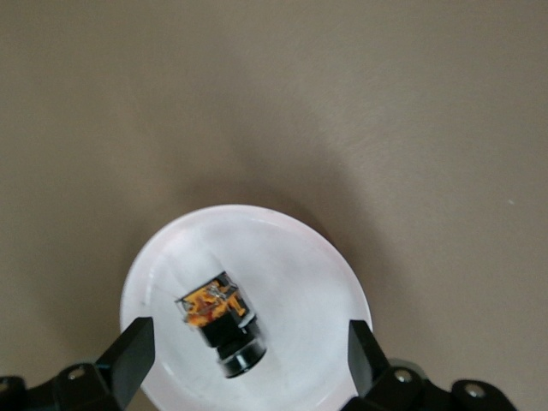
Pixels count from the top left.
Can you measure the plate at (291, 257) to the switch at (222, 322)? around 65 mm
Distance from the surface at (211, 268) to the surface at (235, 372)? around 73 mm
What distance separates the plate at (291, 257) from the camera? around 235 mm
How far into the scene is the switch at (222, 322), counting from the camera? around 224 mm
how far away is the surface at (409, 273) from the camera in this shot around 232 mm
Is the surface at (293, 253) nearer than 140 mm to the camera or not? no
